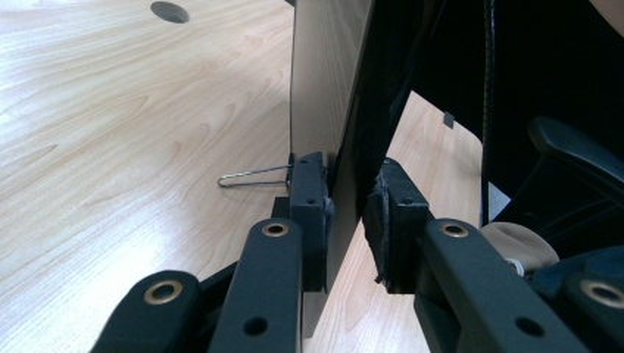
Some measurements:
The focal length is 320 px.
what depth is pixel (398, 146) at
around 470mm
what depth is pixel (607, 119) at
around 679mm
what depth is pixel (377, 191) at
around 87mm
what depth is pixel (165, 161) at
around 289mm
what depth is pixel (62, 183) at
around 241mm
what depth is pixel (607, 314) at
around 53mm
